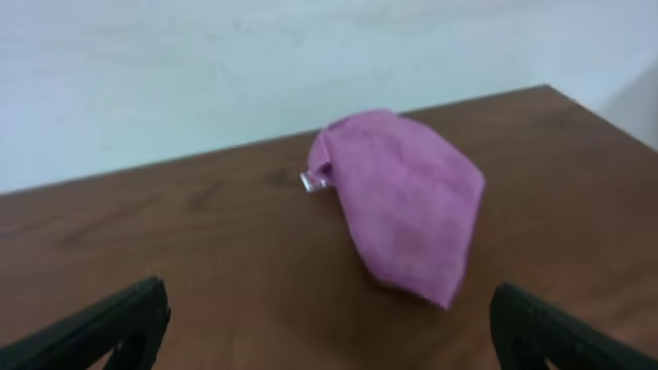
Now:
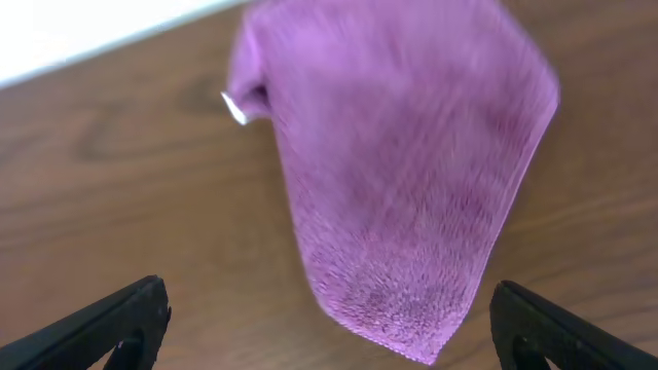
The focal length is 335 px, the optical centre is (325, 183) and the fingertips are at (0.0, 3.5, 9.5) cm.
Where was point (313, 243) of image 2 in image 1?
[366, 242]
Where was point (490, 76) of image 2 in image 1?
[448, 168]
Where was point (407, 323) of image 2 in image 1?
[429, 282]
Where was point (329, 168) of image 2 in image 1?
[371, 207]
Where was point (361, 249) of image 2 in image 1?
[395, 245]
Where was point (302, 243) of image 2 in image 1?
[358, 243]
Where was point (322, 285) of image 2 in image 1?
[375, 262]
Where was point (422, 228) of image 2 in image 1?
[428, 236]
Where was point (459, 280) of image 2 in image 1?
[452, 260]
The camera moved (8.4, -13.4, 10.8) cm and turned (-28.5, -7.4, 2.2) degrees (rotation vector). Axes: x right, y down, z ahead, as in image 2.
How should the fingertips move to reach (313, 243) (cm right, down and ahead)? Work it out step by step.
Same point in image 1: (366, 242)
Lens distortion: small
Corrected for the turn = (366, 242) rotated by (28.5, 7.4, -2.2) degrees = (413, 67)
Disparity in y = 67 - 243 = -176 px
Pixels from centre = 67 - 183 = -116 px
Depth = (focal length · move down - pixels from centre · move ahead) / disparity = (335 · (-13.4) - (-116) · 10.8) / (-176) = (-4489 - (-1252.8)) / (-176) = -3236.2 / (-176) = 18.4 cm
Right of the camera = (x - centre x) · depth / focal length = (313 - 325) · 18.4 / 335 = -0.7 cm
Down from the camera = (y - centre y) · depth / focal length = (243 - 183) · 18.4 / 335 = 3.3 cm
From the fingertips = (right, down, depth) - fingertips = (-0.7, 3.3, 18.4) - (0.0, 3.5, 9.5) = (-0.7, -0.2, 8.9) cm
Would the fingertips close on that exact spot? no
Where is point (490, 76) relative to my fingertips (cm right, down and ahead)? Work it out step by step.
Same point in image 1: (448, 168)
Lens distortion: small
Corrected for the turn = (448, 168) rotated by (28.5, 7.4, -2.2) degrees = (524, -34)
Disparity in y = -34 - 76 = -110 px
Pixels from centre = -34 - 183 = -217 px
Depth = (focal length · move down - pixels from centre · move ahead) / disparity = (335 · (-13.4) - (-217) · 10.8) / (-110) = (-4489 - (-2343.6)) / (-110) = -2145.4 / (-110) = 19.5 cm
Right of the camera = (x - centre x) · depth / focal length = (490 - 325) · 19.5 / 335 = 9.6 cm
Down from the camera = (y - centre y) · depth / focal length = (76 - 183) · 19.5 / 335 = -6.2 cm
From the fingertips = (right, down, depth) - fingertips = (9.6, -6.2, 19.5) - (0.0, 3.5, 9.5) = (9.6, -9.7, 10.0) cm
Would the fingertips close on that exact spot? no
